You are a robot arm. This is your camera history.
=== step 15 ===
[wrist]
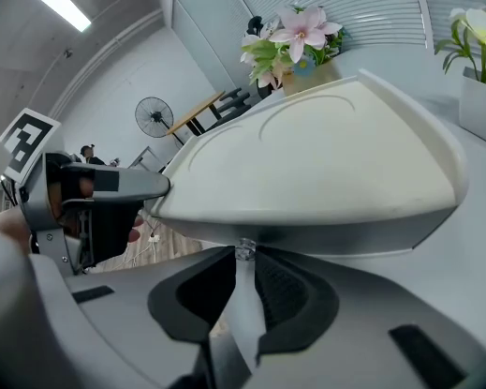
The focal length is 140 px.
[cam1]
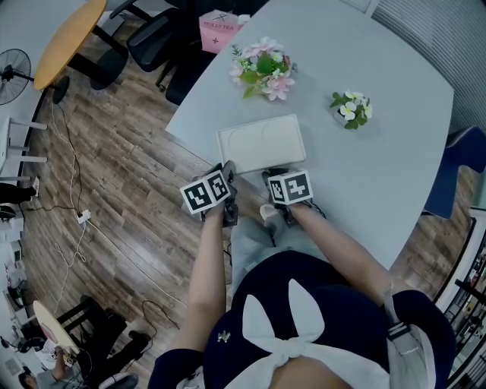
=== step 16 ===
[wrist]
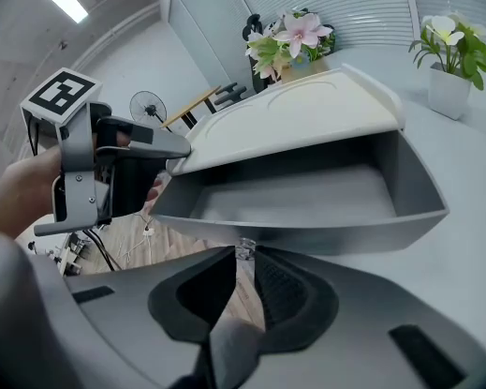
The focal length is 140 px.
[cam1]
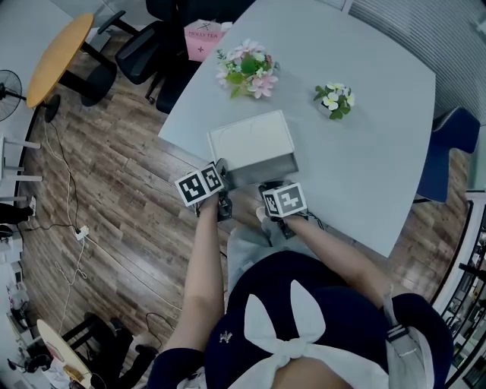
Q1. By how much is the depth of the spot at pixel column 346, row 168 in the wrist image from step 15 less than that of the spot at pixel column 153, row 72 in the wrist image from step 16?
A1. 1.91 m

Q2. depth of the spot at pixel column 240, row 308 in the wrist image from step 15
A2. 0.11 m

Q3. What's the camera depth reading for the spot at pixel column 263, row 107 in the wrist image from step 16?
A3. 0.16 m

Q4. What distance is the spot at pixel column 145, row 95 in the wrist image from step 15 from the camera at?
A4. 2.18 m

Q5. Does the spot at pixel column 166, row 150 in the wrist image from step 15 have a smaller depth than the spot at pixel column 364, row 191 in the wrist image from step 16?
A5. nope

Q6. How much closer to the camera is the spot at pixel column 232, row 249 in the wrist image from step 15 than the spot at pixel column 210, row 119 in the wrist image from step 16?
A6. 0.13 m

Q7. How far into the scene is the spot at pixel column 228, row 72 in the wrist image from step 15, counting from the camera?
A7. 1.63 m

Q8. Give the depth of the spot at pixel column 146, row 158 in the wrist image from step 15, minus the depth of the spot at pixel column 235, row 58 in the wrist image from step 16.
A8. 1.53 m

